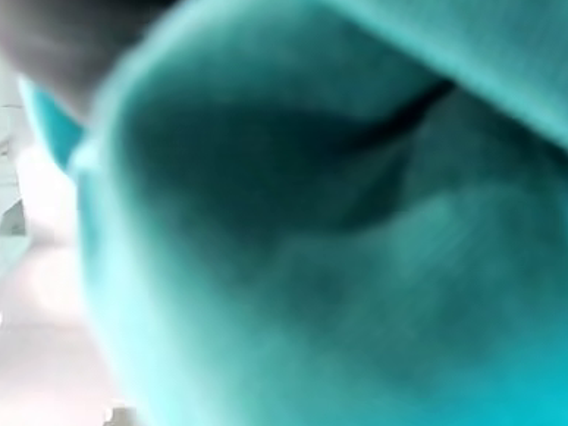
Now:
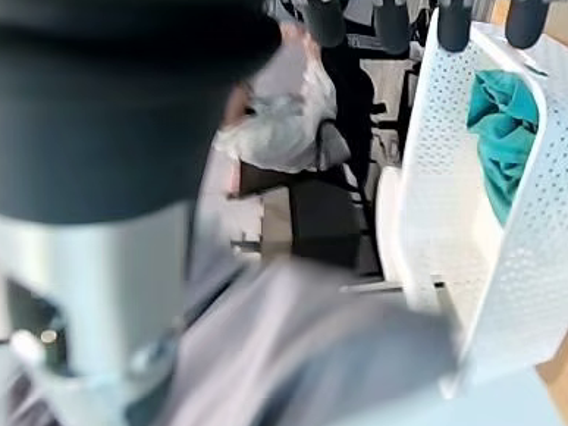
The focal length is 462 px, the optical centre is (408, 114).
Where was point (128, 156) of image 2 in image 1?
on the gripper
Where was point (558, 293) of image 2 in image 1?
out of view
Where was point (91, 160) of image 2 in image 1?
on the gripper
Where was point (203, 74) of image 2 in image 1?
on the gripper
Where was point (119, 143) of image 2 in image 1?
on the gripper
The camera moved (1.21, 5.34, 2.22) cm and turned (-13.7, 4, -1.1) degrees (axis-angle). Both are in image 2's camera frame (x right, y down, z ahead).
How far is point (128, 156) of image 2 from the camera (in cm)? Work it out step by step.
Match in image 1: it moves with the camera, so can't triangulate
Depth by eye ≈ 6.5 cm
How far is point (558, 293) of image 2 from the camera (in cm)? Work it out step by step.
Match in image 1: out of view, so can't triangulate
Depth by eye ≈ 43.4 cm
